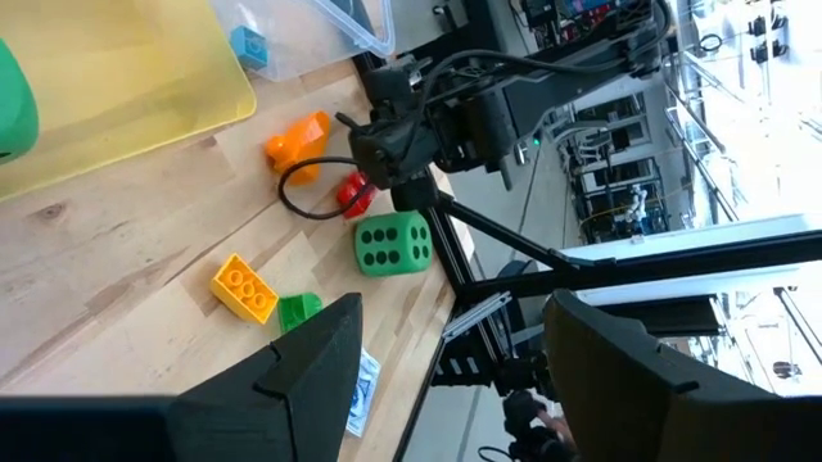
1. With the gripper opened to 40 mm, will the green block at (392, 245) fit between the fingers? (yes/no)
no
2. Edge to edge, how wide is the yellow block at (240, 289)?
Best guess: 36 mm.
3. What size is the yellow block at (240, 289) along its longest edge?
Estimated 60 mm.
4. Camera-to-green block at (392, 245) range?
Approximately 525 mm.
